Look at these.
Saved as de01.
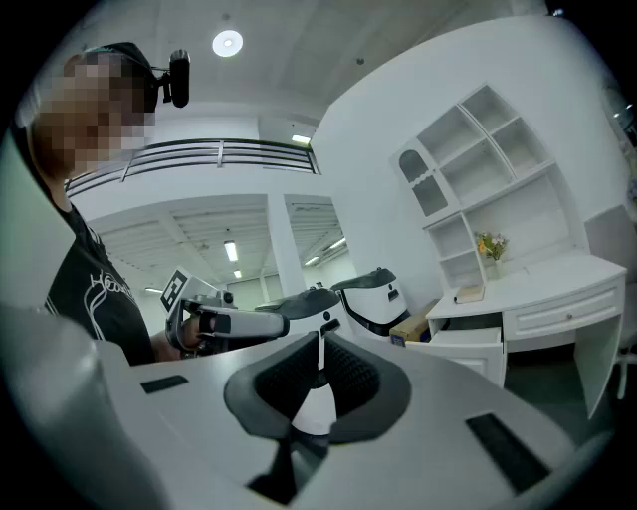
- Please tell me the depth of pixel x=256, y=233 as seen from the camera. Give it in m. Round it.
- Roughly 2.9 meters.
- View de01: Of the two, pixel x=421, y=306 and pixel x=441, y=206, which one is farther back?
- Pixel x=421, y=306.
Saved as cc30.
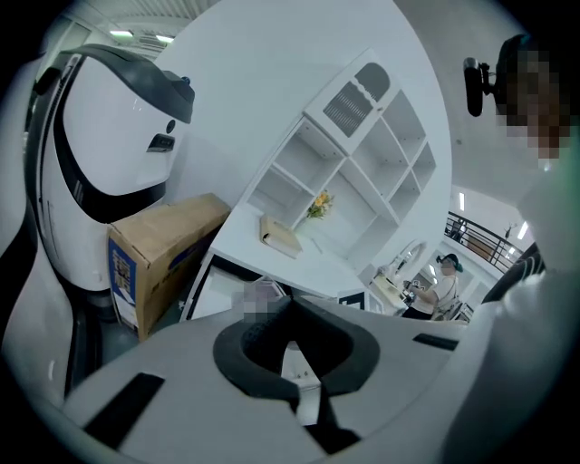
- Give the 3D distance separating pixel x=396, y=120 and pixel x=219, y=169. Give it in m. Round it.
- Roughly 1.3 meters.
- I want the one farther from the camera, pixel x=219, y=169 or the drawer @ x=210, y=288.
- Pixel x=219, y=169.
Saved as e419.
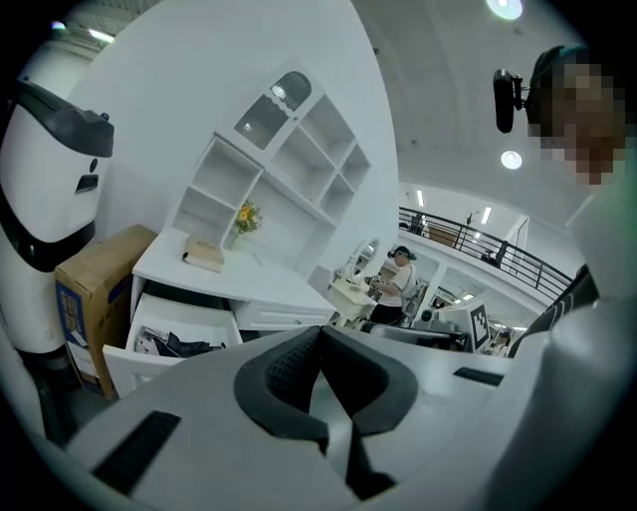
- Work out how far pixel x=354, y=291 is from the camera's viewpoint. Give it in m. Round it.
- Roughly 2.1 meters.
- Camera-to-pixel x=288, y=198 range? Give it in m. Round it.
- Roughly 1.1 meters.
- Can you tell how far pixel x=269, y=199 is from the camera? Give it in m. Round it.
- Roughly 1.0 meters.
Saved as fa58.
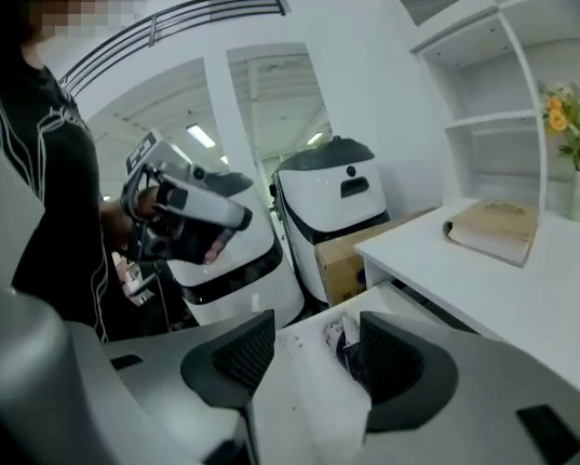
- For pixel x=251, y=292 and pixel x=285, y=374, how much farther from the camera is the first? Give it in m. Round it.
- Roughly 0.4 meters.
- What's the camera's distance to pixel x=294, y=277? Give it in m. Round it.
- Roughly 0.9 meters.
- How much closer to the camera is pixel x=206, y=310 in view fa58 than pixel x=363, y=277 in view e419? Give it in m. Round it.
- 1.7 meters.
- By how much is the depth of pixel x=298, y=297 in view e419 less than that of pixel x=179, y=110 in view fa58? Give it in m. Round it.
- 1.0 meters.
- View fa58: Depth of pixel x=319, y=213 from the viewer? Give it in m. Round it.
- Roughly 0.7 meters.
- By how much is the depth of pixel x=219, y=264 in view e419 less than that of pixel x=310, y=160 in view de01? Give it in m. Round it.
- 2.0 meters.
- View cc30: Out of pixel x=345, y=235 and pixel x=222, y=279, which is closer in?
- Pixel x=222, y=279.
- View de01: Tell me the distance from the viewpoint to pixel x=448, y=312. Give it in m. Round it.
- Roughly 0.6 meters.
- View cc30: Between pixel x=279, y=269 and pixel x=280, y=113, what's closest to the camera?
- Pixel x=279, y=269.
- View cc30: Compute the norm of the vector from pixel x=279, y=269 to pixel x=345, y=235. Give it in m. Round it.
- Roughly 0.9 meters.
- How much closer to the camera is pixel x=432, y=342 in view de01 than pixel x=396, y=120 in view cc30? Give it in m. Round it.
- 0.1 meters.
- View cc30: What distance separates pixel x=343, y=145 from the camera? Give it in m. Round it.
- Roughly 0.6 meters.
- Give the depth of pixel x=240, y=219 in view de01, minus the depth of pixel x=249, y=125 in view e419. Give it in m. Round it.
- 1.8 meters.
